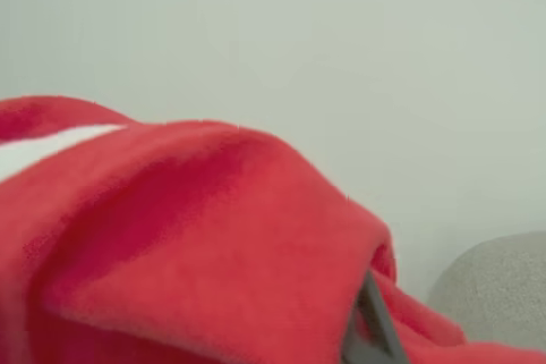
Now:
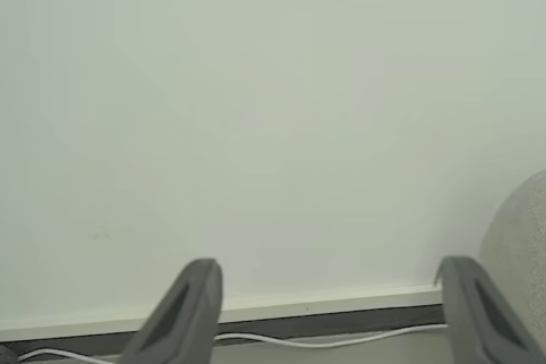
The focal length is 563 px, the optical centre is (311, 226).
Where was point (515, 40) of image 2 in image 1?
[482, 120]
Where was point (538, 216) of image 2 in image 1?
[477, 280]
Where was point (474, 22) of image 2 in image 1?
[447, 98]
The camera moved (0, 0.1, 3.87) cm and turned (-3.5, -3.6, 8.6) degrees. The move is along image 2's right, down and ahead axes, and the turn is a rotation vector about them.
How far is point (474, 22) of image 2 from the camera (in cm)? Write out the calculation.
Same point in image 1: (447, 98)
Lens distortion: small
With the camera's turn undone = (447, 98) rotated by (3.5, 3.6, -8.6) degrees = (463, 37)
Disparity in y = 37 - 22 = 15 px
Pixels from centre = 37 - 226 = -189 px
Depth = (focal length * move down - pixels from centre * move ahead) / disparity = (563 * 0.1 - (-189) * 3.87) / 15 = (56.3 - (-731.43)) / 15 = 787.73 / 15 = 52.5 cm
